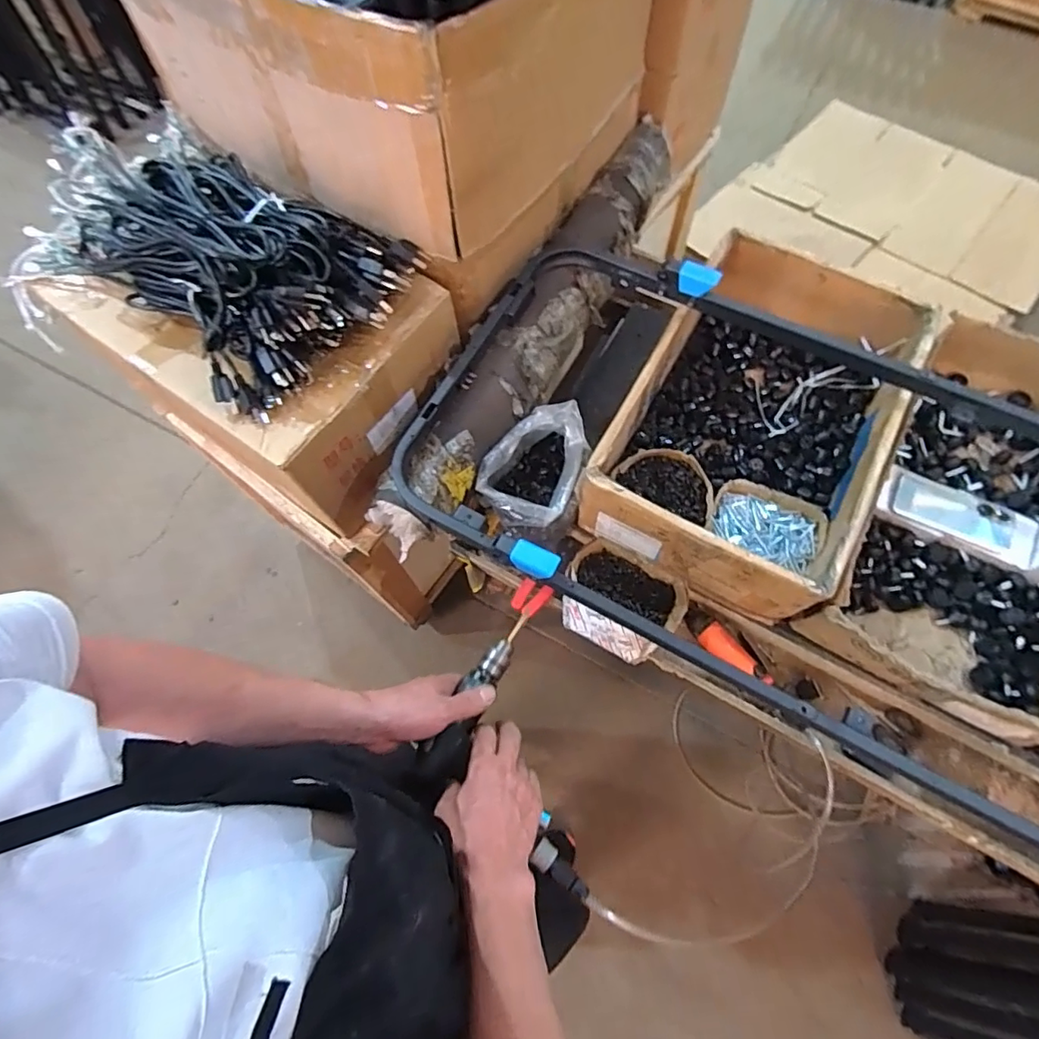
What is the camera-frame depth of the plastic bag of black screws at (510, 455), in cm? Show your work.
Opposite edges: (578, 405), (483, 500)
True size across the view ≈ 20.6 cm
Apparent size = √((578 - 483)² + (500 - 405)²) = 134 px
Focal length ≈ 560 px
Depth = focal length × true size / apparent size = 560 × 20.6 / 134 = 86.1 cm
